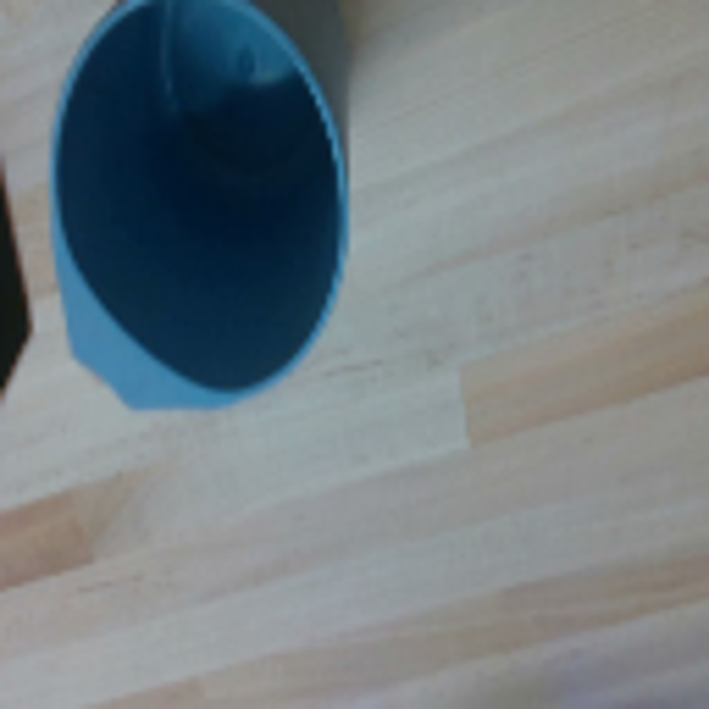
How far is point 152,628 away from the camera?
0.38 metres

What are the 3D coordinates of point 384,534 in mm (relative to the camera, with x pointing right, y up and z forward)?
(15, -70, 351)

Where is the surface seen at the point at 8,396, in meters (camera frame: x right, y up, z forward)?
(-0.159, -0.015, 0.317)

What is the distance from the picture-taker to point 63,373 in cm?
31.3

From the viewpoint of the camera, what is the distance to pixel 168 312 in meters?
0.21

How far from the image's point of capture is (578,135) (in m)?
0.27

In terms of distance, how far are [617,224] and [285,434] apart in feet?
0.54

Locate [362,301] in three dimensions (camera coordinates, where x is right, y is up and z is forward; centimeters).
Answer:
(0.3, 1.7, 30.0)

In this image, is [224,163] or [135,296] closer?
[135,296]

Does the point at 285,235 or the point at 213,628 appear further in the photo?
the point at 213,628

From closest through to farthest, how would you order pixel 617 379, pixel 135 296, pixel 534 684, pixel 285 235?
1. pixel 135 296
2. pixel 285 235
3. pixel 617 379
4. pixel 534 684

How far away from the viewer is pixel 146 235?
229mm

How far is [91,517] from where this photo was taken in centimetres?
34.5

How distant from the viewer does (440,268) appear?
294 mm

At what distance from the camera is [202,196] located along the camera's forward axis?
266 mm

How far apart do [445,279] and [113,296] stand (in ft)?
0.48

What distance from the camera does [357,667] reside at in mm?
389

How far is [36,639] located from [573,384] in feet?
0.99

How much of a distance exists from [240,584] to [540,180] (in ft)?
0.71

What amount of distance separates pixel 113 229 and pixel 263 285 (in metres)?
0.05

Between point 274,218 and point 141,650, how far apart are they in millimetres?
217

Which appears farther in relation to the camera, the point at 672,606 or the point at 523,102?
the point at 672,606

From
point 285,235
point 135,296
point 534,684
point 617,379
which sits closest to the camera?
point 135,296
